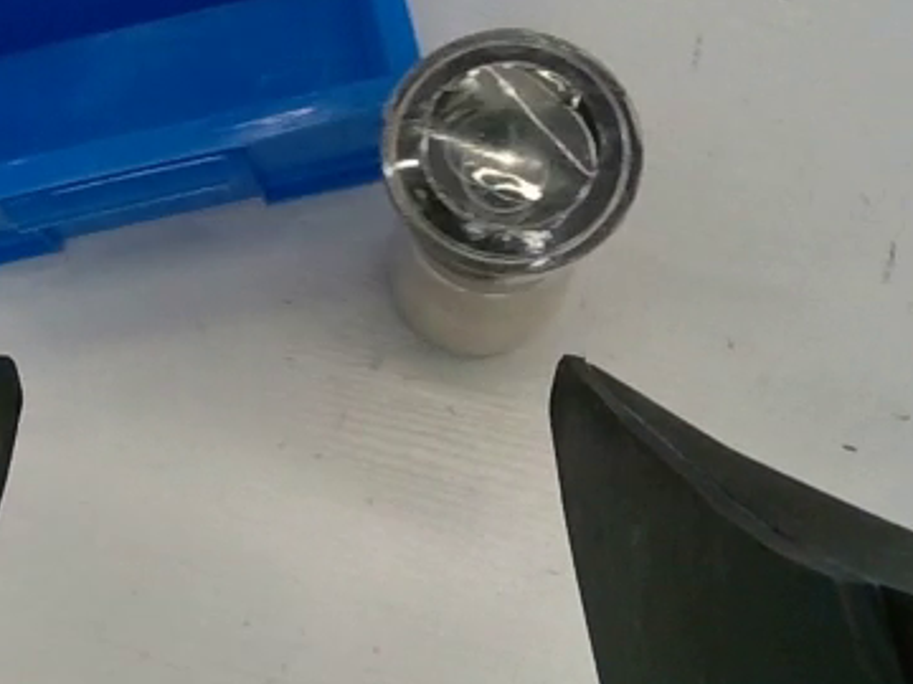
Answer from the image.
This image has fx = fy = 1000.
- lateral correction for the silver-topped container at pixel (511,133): right
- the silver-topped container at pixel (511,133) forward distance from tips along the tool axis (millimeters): 95
